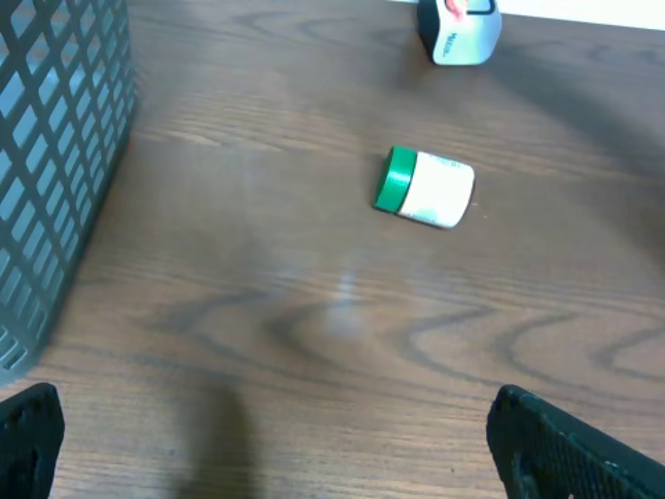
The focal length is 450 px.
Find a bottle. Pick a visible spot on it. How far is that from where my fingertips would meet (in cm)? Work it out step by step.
Where the fingertips would meet: pixel (266, 410), depth ≈ 9.5 cm
Bottle: pixel (457, 39), depth ≈ 60.6 cm
Ahead = object depth - fingertip depth = 60.6 - 9.5 = 51.1 cm
Right of the fingertips ≈ 25.4 cm
Down from the fingertips ≈ -32.1 cm
Straight-line distance = √(ahead² + right² + down²) = √(51.1² + 25.4² + (-32.1)²) = 65.5 cm
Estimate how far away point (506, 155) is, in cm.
54.6
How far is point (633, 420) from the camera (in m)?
0.39
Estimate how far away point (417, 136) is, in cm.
55.0
